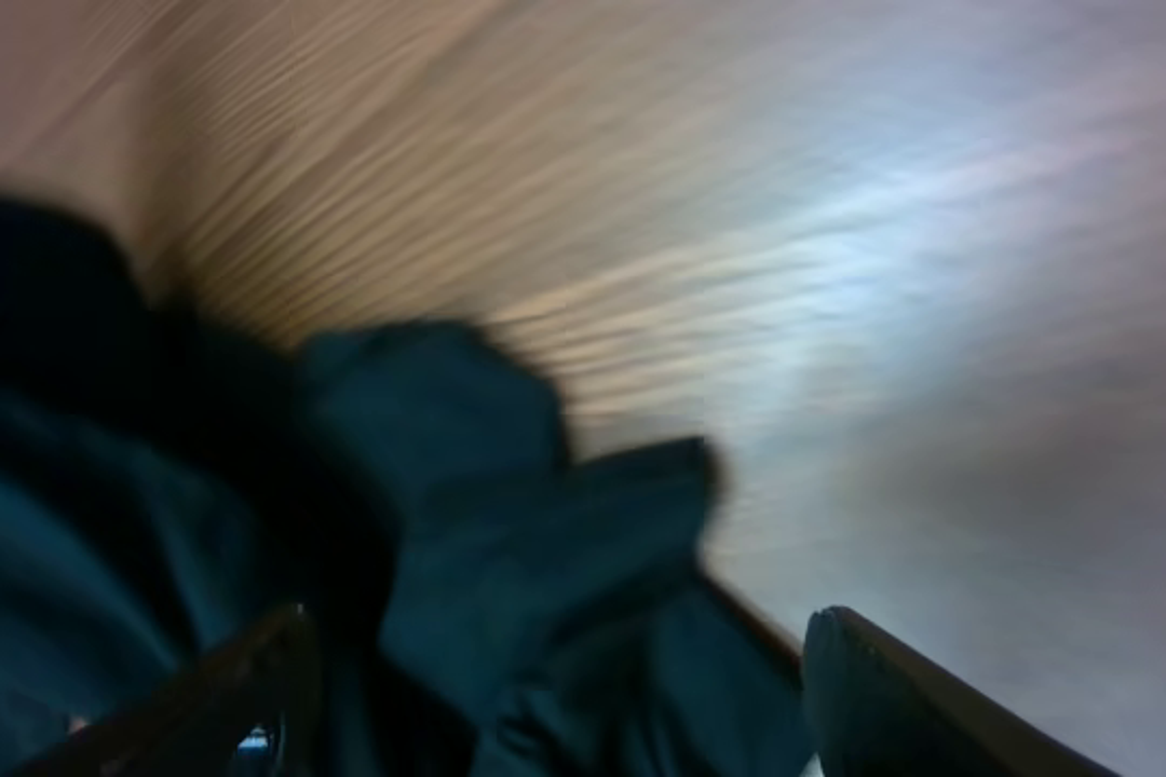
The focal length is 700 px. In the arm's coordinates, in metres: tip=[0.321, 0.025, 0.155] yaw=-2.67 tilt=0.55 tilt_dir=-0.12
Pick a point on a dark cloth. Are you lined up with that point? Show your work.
Dark cloth: pixel (309, 450)
Spot straight below the gripper: (781, 433)
Gap right in the picture ≈ -0.214 m
Gap up in the picture ≈ -0.028 m
Picture right, in the arm's axes = (cos(yaw), sin(yaw)) = (cos(-2.67), sin(-2.67)) = (-0.891, -0.454)
Picture up, in the arm's axes = (-sin(yaw), cos(yaw)) = (0.454, -0.891)
Move = gap right × picture right + gap up × picture up = -0.214 × (-0.891, -0.454) + (-0.028) × (0.454, -0.891) = (0.178, 0.122) m
Goal = tip + move = (0.321, 0.025) + (0.178, 0.122) = (0.499, 0.147) m
Distance to move = √(0.178² + 0.122²) = 0.216 m
Lined up (within 0.02 m)? 0.216 ≥ 0.02, so no
